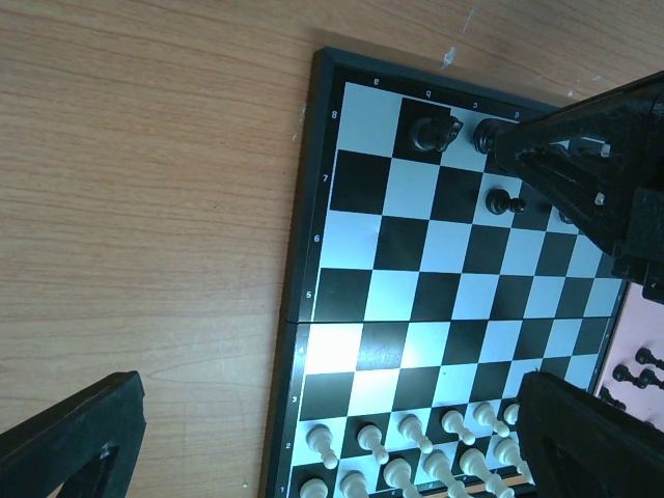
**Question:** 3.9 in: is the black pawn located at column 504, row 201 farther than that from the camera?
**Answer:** yes

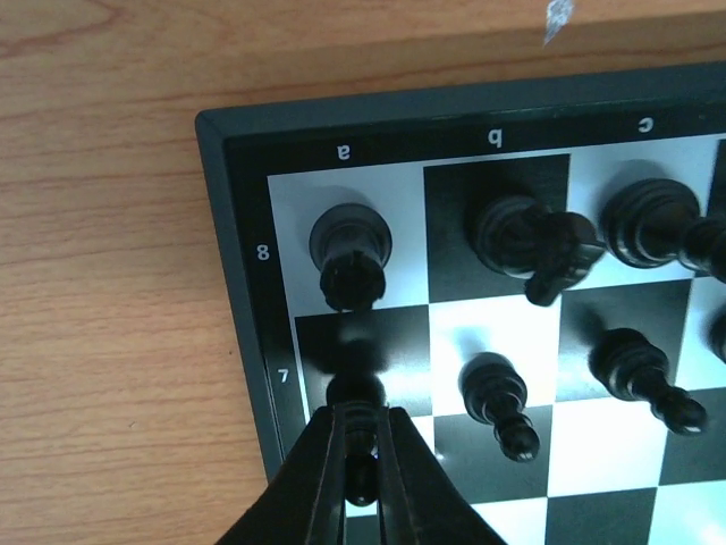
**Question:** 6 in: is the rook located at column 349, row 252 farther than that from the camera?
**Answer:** no

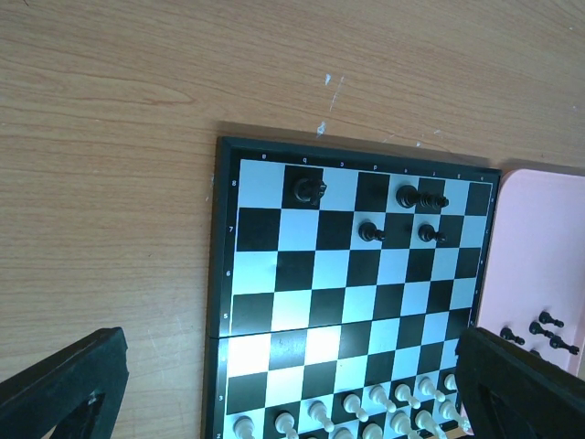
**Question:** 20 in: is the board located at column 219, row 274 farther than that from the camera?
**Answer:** no

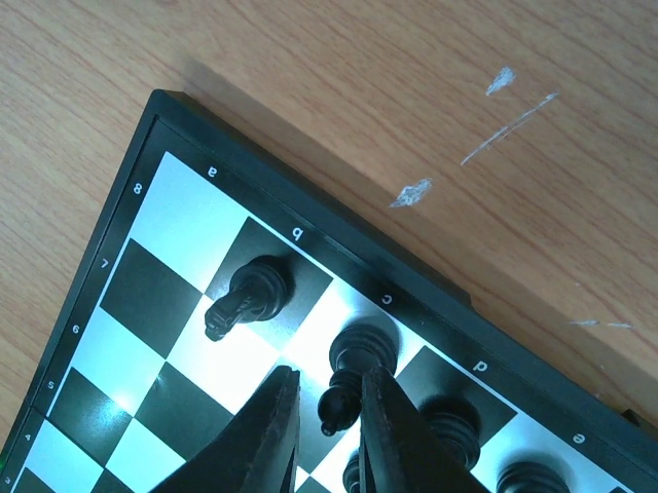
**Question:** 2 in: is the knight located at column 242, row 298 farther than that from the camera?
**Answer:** yes

